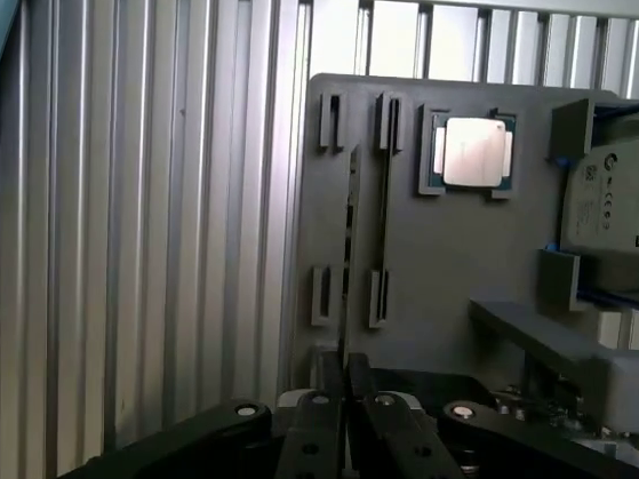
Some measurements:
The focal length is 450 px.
does the spot at (x=204, y=160) sit further than 0.2 m away from the lens
Answer:
Yes
does the labelled hard drive at (x=624, y=202) sit further than 0.47 m away from the lens
Answer:
No
does the silver processor at (x=470, y=151) sit further than 0.46 m away from the lens
Answer:
No
does the grey fixture plate at (x=444, y=266) sit further than 0.7 m away from the lens
Answer:
No
does the spot at (x=38, y=160) sit further than 0.1 m away from the lens
Answer:
Yes
